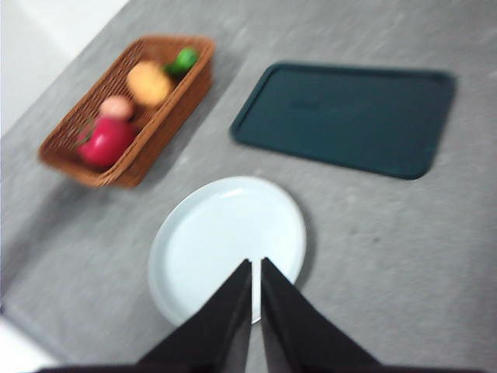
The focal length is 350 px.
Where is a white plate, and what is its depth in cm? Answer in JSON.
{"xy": [238, 217], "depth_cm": 42.3}
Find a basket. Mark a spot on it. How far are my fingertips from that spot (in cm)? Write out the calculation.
Where the fingertips would meet: pixel (257, 269), depth ~ 12.3 cm
Basket: pixel (158, 123), depth ~ 48.2 cm
Forward = object depth - fingertip depth = 48.2 - 12.3 = 35.9 cm
Right of the fingertips ~ -13.4 cm
Down from the fingertips ~ -11.4 cm
Distance = sqrt(forward**2 + right**2 + down**2) = sqrt(35.9**2 + (-13.4)**2 + (-11.4)**2) = 40.0 cm
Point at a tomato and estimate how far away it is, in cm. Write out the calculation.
Location: (111, 135)
Edge pixels: (84, 161), (124, 121)
Size in the image = sqrt((124 - 84)**2 + (161 - 121)**2) = 57 px
Real size ~ 8.0 cm
Depth = focal length * real size / size in the image = 350 * 8.0 / 57 = 49.1 cm
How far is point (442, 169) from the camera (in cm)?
37.4
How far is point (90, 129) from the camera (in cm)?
57.8
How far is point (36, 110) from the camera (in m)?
0.753
